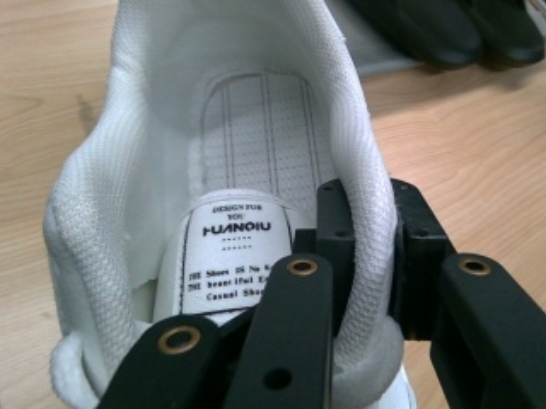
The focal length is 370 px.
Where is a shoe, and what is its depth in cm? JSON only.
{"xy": [232, 125], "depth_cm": 17.2}
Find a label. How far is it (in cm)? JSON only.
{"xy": [238, 236], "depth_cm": 12.1}
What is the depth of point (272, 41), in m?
0.149
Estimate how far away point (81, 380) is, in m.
0.083
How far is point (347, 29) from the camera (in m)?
0.336
